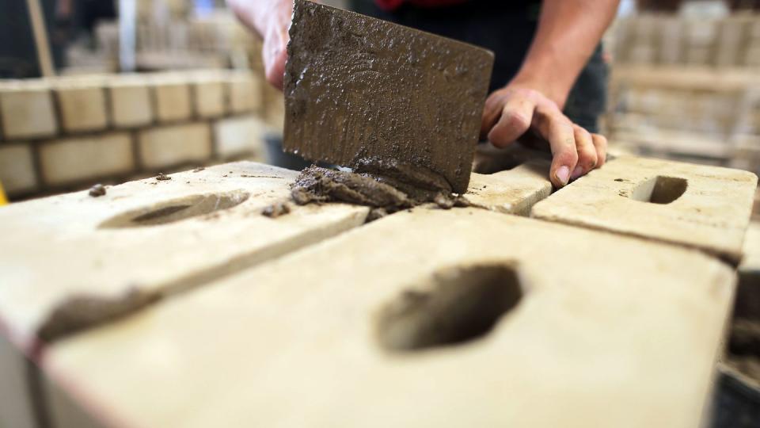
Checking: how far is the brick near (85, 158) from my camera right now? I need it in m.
1.656m from the camera.

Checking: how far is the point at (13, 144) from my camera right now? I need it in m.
1.516m from the camera.

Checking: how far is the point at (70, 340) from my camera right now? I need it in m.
0.518m from the camera.

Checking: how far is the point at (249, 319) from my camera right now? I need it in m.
0.544m from the camera.

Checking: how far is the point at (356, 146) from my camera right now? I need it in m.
0.820m from the camera.

